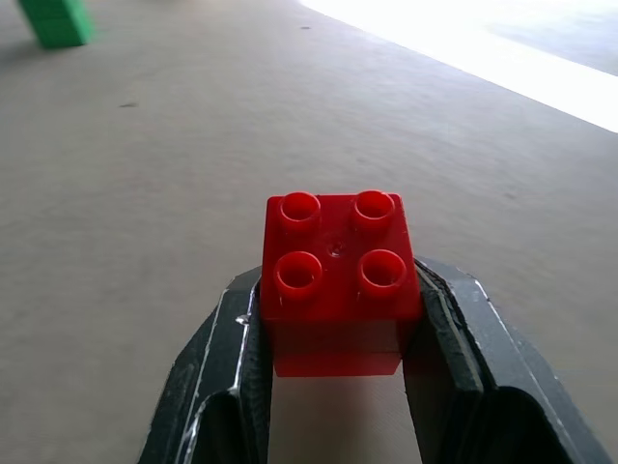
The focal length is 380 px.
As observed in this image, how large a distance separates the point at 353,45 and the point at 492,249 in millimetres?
182

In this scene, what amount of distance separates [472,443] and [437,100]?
180 mm

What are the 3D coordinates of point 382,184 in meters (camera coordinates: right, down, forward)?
(0.032, -0.020, 0.156)

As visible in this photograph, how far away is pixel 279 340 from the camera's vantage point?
0.078m

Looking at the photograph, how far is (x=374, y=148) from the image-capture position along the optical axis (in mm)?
173

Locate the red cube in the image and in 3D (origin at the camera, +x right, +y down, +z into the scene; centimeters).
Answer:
(337, 282), at (0.7, 1.0, 7.5)

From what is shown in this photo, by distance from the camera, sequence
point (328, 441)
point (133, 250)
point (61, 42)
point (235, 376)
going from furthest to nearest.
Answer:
point (61, 42) > point (133, 250) > point (328, 441) > point (235, 376)

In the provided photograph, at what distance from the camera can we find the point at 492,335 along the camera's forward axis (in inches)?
2.40

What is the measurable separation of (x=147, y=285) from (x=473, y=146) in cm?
14.7

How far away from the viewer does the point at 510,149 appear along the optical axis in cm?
16.8

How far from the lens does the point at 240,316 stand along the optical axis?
69 mm

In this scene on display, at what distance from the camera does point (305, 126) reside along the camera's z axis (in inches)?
7.41

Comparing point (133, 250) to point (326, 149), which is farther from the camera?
point (326, 149)

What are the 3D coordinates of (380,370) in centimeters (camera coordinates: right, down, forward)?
(1.8, 3.2, 8.9)

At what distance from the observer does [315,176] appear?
0.528 feet

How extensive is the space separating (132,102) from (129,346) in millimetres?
151

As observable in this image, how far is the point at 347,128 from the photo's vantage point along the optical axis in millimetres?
185

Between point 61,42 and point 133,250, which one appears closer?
point 133,250
